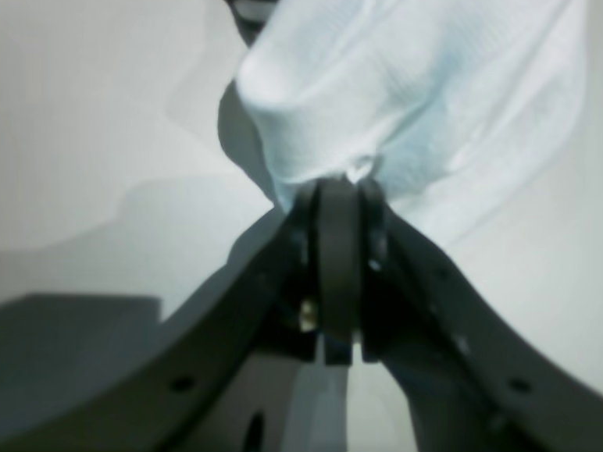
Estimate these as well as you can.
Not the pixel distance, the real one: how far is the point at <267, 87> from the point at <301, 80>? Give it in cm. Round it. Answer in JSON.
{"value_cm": 1}
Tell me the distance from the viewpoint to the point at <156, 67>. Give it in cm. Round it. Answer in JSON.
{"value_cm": 14}
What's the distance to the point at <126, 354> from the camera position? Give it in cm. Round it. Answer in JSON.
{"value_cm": 14}
